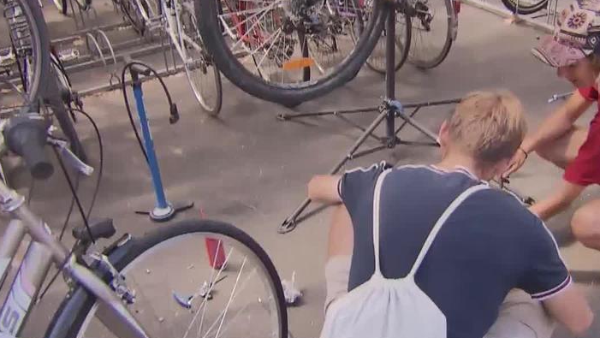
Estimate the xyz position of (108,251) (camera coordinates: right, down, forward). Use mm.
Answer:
(-411, 178, 1334)

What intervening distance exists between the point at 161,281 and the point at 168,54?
2250 mm

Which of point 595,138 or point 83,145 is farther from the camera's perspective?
point 83,145

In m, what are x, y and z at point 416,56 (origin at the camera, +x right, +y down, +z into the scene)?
(0.73, -0.71, 3.75)

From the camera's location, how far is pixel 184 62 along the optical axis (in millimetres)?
3260

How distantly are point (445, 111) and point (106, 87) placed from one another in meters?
2.00

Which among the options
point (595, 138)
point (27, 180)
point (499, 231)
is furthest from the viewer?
point (27, 180)

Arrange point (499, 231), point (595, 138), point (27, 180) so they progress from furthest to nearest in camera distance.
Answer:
point (27, 180)
point (595, 138)
point (499, 231)

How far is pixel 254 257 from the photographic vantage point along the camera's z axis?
1547 millimetres

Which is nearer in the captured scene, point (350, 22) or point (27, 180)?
point (350, 22)

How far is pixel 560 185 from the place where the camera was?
8.24ft

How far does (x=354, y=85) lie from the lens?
3608 millimetres

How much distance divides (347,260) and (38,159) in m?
0.83

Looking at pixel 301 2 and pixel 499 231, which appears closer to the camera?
pixel 499 231

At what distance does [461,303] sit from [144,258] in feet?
2.31

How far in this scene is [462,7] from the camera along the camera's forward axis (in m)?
4.64

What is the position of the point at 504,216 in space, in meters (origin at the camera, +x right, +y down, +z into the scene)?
(0.42, 0.10, 1.19)

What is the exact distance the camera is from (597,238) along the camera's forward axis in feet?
6.13

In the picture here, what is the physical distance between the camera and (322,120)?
3240 millimetres

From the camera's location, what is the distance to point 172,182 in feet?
9.25

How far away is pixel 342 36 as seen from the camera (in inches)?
90.7

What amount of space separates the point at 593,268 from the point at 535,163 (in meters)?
0.72

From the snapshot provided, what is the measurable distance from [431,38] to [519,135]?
2.61 metres
